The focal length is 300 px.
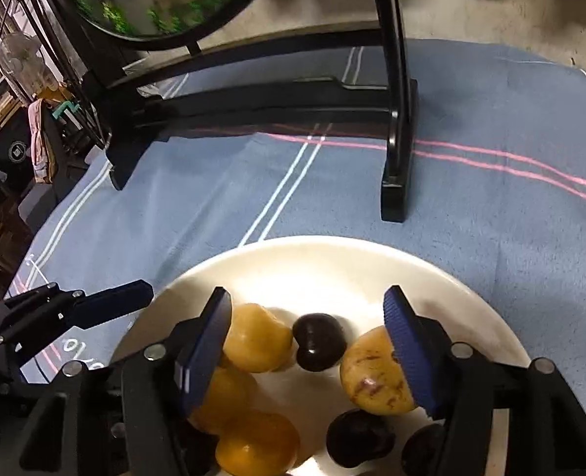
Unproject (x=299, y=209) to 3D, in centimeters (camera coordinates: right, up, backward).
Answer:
(0.5, 2.2, -23.1)

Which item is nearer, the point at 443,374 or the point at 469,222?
the point at 443,374

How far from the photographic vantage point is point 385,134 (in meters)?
0.244

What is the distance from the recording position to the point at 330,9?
689mm

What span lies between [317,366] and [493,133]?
21.5 cm

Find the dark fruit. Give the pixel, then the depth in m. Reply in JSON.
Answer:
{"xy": [318, 343], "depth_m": 0.145}

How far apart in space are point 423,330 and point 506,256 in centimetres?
10.8

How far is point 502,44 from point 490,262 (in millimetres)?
296

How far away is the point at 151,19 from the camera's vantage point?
19.6 cm

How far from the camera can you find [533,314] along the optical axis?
126mm

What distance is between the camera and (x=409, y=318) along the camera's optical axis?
94 mm

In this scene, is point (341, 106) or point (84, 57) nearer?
point (341, 106)

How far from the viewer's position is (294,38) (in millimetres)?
181

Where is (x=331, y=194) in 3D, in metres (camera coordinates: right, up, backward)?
(0.029, 0.034, -0.230)

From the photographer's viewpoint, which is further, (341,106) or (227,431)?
(341,106)

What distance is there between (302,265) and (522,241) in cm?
13.8

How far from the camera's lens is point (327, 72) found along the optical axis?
1.039 ft

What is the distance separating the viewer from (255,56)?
0.203 m
